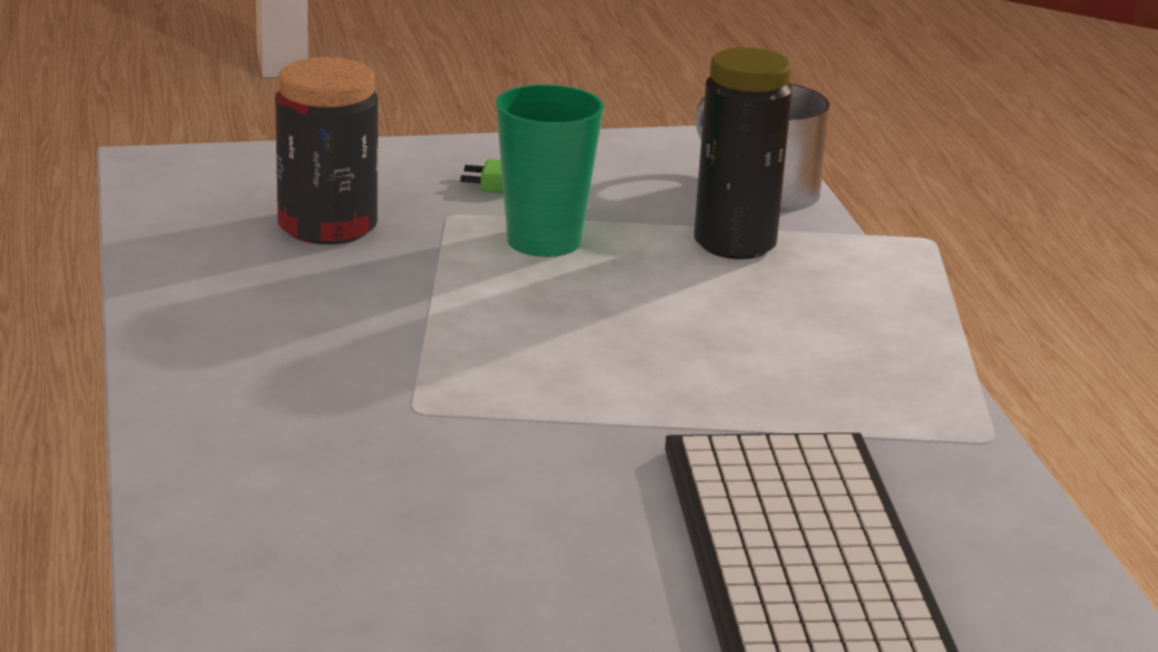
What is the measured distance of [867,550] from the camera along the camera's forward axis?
126.8 cm

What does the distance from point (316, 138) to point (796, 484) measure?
492 mm

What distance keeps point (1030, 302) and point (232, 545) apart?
2.167 meters

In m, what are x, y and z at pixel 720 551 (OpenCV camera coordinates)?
(0.083, 0.133, 1.259)

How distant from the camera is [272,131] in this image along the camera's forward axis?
3.703m

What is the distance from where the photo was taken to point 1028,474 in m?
1.389

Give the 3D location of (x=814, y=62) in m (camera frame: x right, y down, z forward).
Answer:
(0.457, -0.510, 4.144)

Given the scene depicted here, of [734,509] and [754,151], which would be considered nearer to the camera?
[734,509]

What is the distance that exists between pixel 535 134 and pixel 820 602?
506mm

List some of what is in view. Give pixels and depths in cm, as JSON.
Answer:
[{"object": "cup", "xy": [546, 165], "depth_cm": 160.2}]

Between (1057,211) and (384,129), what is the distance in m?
1.160

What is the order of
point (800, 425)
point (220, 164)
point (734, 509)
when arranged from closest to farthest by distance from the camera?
point (734, 509)
point (800, 425)
point (220, 164)

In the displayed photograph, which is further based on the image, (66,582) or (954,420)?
(66,582)

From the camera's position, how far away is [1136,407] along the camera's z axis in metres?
2.961

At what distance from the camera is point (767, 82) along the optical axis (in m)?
1.591

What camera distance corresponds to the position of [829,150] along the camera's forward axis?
3746mm

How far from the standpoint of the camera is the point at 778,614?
1.204 m

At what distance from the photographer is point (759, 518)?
1294mm
